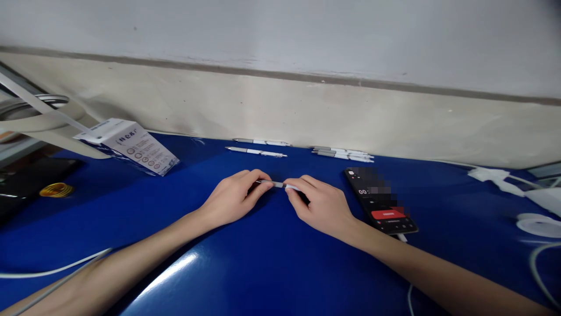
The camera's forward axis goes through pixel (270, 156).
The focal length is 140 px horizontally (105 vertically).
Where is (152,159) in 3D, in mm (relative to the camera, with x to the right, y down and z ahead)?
(-203, 6, 238)

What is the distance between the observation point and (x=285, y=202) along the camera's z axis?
8.98 inches

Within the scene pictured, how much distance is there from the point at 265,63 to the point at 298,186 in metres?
0.249

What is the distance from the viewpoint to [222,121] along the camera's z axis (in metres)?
0.308

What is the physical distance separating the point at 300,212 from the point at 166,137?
0.380 metres

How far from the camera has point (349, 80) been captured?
0.680 feet

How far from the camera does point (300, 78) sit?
0.688 ft

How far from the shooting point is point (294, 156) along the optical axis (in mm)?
325

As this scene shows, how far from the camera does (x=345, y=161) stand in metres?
0.325

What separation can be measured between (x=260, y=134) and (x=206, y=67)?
0.180m

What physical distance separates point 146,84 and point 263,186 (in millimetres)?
304

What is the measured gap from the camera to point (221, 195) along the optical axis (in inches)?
7.86

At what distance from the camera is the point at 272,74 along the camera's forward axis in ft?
0.689

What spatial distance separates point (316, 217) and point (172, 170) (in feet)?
0.969

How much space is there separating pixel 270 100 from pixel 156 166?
255 mm

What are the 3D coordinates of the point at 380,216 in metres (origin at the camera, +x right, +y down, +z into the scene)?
(0.183, 0.134, 0.232)

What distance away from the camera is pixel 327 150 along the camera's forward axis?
13.45 inches

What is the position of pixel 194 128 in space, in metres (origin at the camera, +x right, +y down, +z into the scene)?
(-0.188, -0.091, 0.341)

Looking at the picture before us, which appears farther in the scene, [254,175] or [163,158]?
[163,158]
